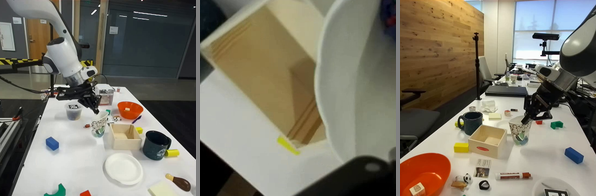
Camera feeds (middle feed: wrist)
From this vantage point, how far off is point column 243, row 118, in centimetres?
Its depth is about 51.5 cm.
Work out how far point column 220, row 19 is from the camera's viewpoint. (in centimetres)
Estimated at 40.4 cm.
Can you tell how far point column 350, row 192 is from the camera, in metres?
Roughly 0.107 m from the viewpoint.
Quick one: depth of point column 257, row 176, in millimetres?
Roughly 606 mm.
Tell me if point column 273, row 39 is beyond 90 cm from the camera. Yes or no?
no
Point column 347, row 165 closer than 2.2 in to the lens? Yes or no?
no
